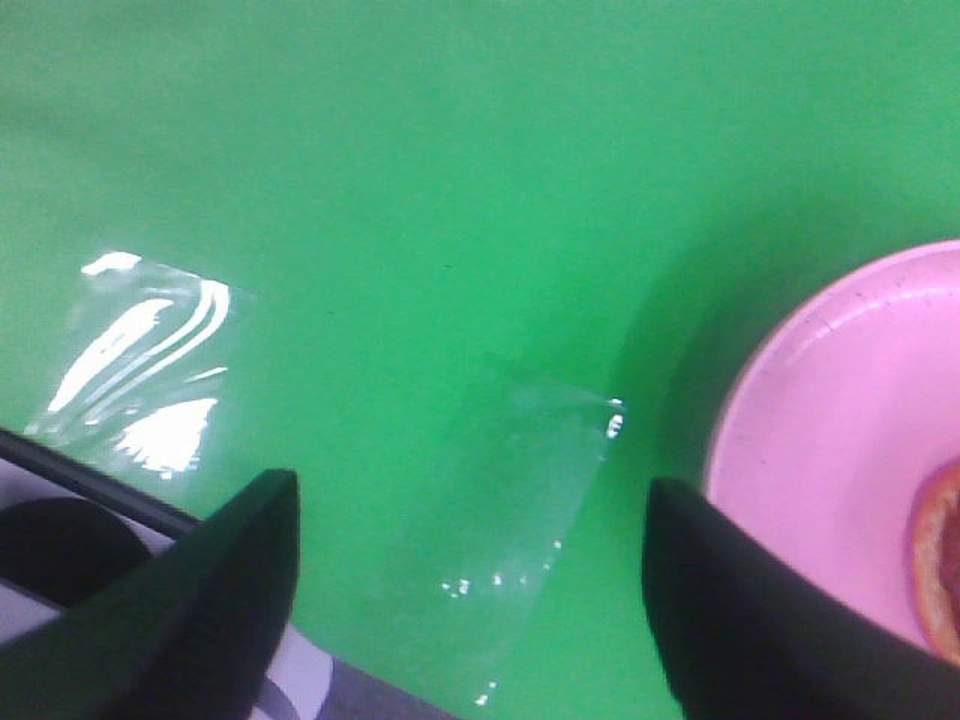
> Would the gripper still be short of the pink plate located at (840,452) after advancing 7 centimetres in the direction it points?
yes
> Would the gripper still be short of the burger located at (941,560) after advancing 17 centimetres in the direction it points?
no
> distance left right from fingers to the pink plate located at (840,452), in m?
It's 0.136 metres right.
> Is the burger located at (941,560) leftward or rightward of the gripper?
Right, that's it.
